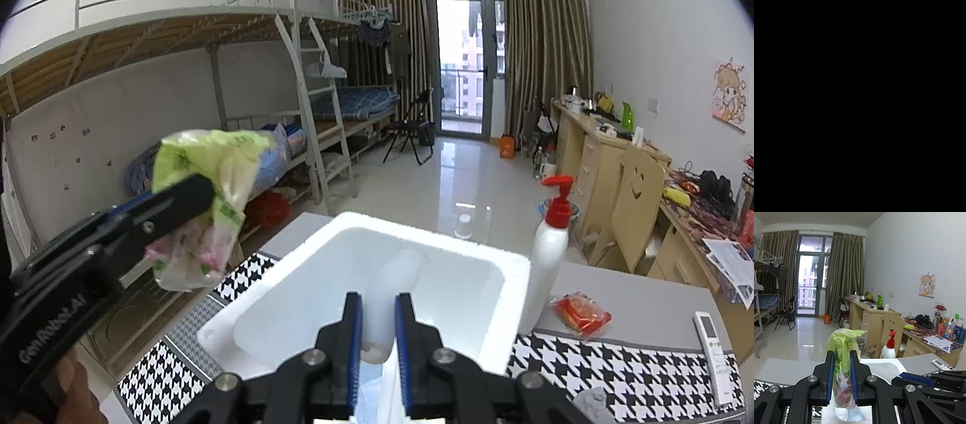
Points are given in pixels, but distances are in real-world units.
est. distance the spot at (775, 353) to the spot at (792, 376): 160.8 cm
the spot at (773, 246) depth from viewpoint: 268.3 cm
straight-line distance the spot at (760, 385) to the crinkled green-and-pink plastic packet at pixel (843, 363): 39.2 cm
depth offset the spot at (850, 311) relative to the spot at (775, 353): 145.9 cm
